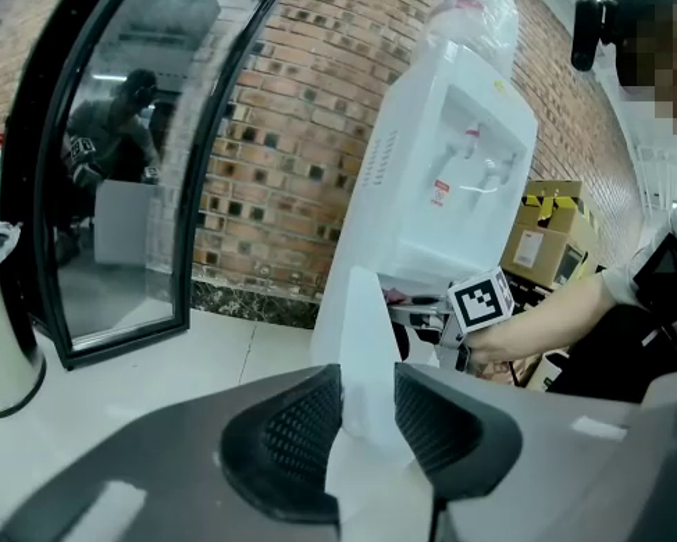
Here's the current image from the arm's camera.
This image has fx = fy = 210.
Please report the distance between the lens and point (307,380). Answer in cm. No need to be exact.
8cm
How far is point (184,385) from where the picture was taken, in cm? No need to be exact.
43cm
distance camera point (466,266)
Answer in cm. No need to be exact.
37cm
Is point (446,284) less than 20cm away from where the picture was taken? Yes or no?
No
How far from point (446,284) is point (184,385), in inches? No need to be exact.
25in
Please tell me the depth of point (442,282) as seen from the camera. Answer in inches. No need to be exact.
14in
